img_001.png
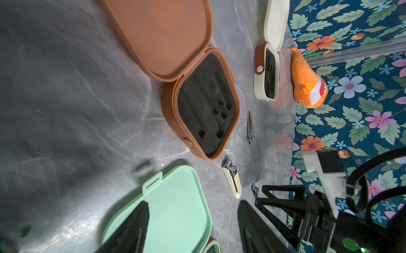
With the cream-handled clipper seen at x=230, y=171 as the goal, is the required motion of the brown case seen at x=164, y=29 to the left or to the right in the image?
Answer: right
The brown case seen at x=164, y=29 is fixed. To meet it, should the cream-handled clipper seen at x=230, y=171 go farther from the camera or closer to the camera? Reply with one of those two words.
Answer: closer
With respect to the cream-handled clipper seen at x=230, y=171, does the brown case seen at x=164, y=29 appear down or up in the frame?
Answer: up
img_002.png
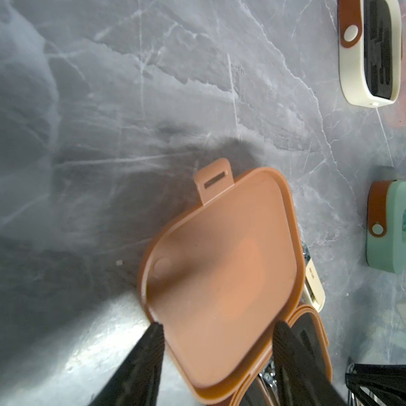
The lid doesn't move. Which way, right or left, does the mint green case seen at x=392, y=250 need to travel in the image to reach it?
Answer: left
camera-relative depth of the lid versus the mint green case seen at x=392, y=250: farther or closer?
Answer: closer
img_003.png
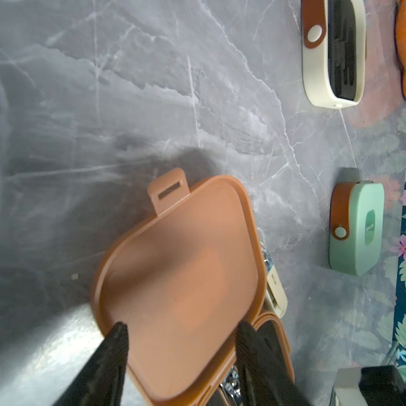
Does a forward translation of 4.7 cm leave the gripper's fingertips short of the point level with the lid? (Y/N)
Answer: N
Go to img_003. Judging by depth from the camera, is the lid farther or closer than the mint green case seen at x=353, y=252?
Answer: closer
